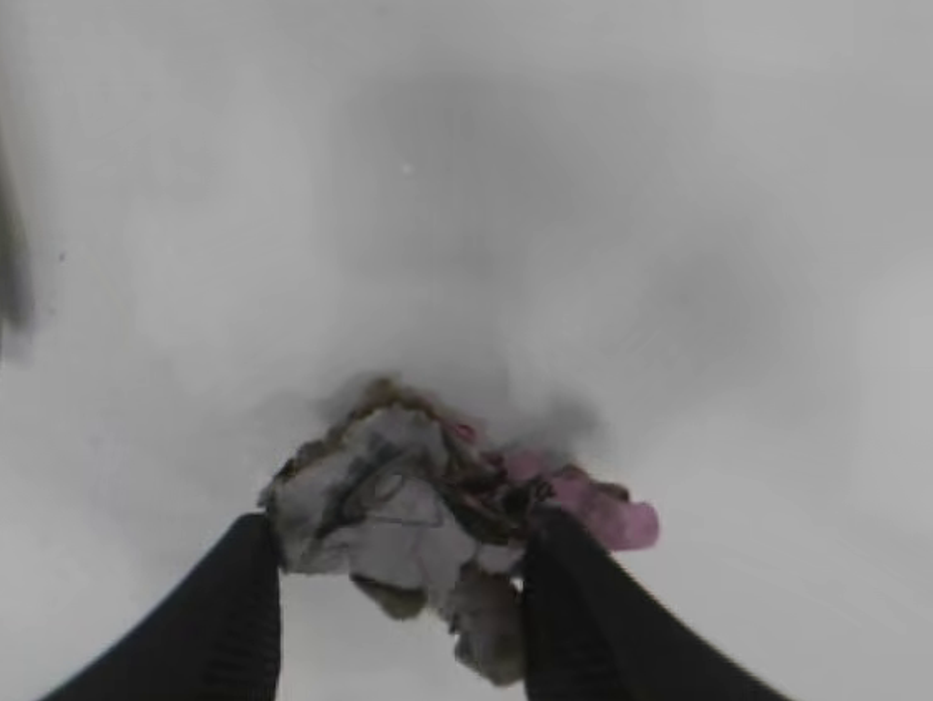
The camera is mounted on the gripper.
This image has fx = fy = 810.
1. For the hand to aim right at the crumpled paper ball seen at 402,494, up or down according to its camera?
up
